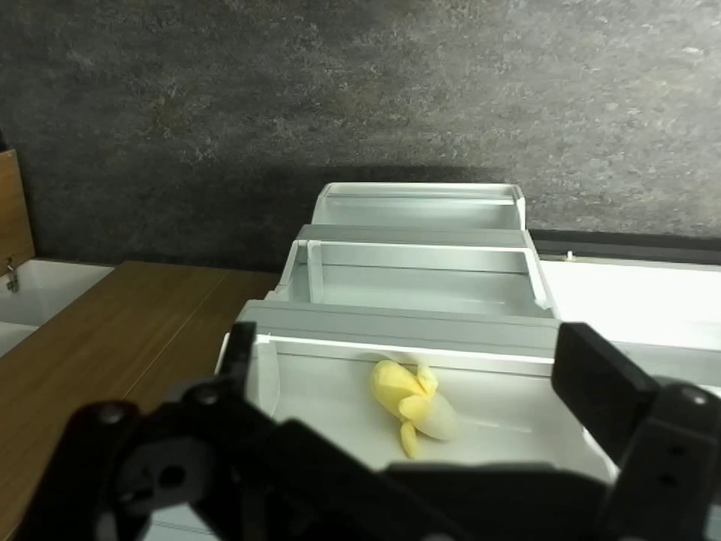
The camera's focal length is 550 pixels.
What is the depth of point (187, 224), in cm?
178.7
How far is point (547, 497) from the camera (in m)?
0.089
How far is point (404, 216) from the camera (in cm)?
127.8
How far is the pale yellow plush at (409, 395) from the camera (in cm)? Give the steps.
Physical size ≈ 10.8 cm
Edge pixels: (391, 361), (432, 437)
Size in pixels = √((432 − 391)² + (437 − 361)²) = 86 px
Distance = focal length × physical size ÷ size in pixels = 550 × 10.8 ÷ 86 = 69.1 cm
